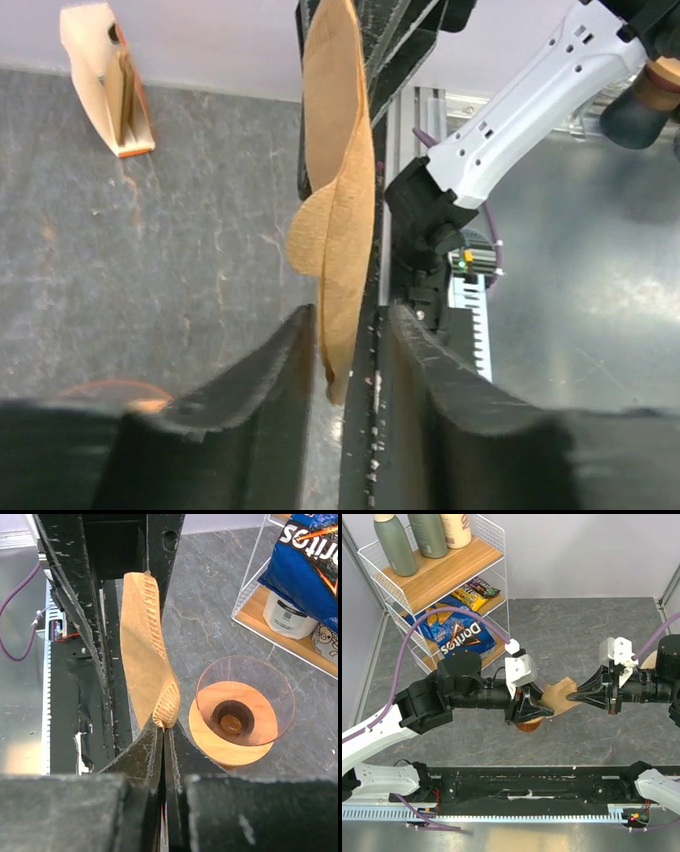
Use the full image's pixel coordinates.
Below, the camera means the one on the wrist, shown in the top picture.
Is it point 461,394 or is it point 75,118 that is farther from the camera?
point 75,118

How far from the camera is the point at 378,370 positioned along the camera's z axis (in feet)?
1.712

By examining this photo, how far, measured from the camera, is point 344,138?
0.126 meters

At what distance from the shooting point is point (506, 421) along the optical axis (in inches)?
2.51

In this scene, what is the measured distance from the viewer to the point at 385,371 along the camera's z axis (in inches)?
20.48

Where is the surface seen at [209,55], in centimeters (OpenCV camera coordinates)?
(-19.5, -29.8, 71.8)

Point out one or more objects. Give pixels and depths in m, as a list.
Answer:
- orange-and-cream filter pack (107, 78): 0.599 m

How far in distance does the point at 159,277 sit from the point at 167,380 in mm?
123

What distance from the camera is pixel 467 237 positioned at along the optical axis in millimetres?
608

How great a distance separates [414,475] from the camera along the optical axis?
8.1cm

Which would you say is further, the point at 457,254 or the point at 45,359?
the point at 457,254

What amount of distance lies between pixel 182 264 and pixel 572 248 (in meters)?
0.497

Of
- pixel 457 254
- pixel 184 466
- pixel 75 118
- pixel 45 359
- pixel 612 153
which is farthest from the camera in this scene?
pixel 612 153

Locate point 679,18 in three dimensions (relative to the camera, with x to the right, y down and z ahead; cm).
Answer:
(24.1, -16.8, 32.7)

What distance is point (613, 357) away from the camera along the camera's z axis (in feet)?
1.792

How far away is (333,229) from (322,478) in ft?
1.343

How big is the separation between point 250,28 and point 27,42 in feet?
1.159

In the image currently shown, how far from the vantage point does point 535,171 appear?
684mm
